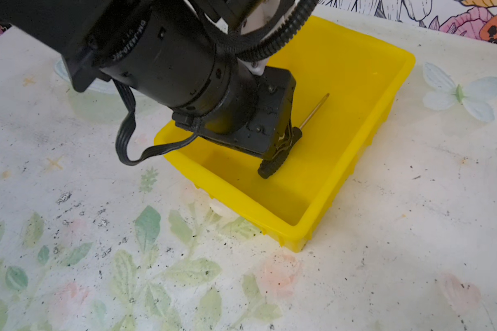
Using the wrist camera's axes, express the position of the bright yellow rectangular plastic bin at <340, 63> relative to the printed peach rose at <280, 271> as left/right, up/down and forward/back distances.
(a) 2.9 inches to the right, 9.0 inches up, 2.5 inches forward
(b) 2.9 inches to the right, 9.0 inches down, 2.5 inches forward
(c) 2.9 inches to the left, 9.0 inches down, 2.5 inches forward
(d) 2.9 inches to the left, 9.0 inches up, 2.5 inches forward
(a)
Would the printed peach rose turn out narrow enough for fingers spreading to 4 inches?
(a) Yes
(b) No
(a)
